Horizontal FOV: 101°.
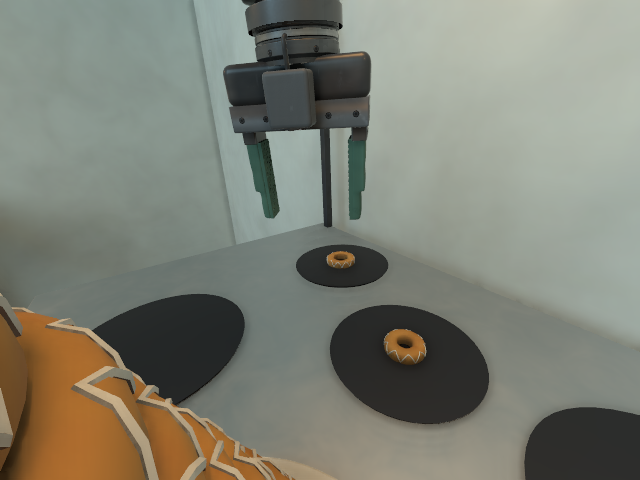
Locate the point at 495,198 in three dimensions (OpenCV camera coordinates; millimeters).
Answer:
(311, -74, 466)

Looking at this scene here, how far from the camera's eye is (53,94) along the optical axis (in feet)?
4.423

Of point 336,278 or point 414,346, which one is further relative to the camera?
point 336,278

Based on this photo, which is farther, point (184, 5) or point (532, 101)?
point (184, 5)

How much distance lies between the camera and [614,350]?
32.5cm

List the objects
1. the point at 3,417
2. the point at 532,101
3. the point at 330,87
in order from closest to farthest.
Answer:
the point at 3,417 → the point at 330,87 → the point at 532,101

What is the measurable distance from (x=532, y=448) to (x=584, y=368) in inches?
5.77

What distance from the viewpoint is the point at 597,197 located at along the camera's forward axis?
361mm

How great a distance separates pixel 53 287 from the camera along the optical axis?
5.132ft

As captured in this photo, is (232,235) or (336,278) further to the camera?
(232,235)

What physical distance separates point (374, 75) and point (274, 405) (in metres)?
0.677

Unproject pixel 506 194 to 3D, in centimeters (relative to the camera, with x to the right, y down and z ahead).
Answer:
(31.9, -7.8, 45.1)

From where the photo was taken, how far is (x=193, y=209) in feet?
6.149

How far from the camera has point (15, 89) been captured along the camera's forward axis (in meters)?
1.275

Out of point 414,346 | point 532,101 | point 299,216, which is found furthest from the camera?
point 299,216

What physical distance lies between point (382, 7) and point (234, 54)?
959 mm

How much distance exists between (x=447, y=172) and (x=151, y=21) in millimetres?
1878

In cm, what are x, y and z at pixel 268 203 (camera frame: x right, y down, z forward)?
(-5.1, -3.6, 26.3)

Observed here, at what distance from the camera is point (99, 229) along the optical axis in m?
1.608

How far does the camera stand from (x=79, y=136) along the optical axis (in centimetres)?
144.5

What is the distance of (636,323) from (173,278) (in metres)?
0.760

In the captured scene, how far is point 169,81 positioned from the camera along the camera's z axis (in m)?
1.595

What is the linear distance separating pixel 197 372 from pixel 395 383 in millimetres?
233
